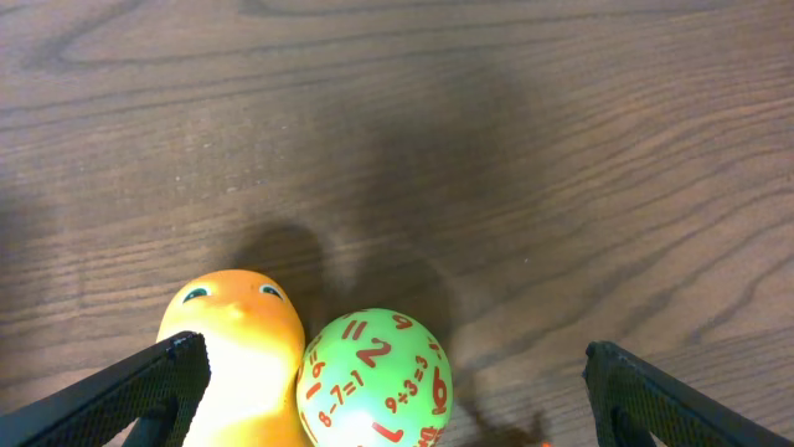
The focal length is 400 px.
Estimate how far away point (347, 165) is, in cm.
23.5
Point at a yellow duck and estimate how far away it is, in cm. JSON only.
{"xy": [232, 306], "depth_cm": 15.6}
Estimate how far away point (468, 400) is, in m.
0.204
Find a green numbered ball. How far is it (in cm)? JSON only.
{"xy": [376, 371], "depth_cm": 14.7}
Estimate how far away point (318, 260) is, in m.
0.222
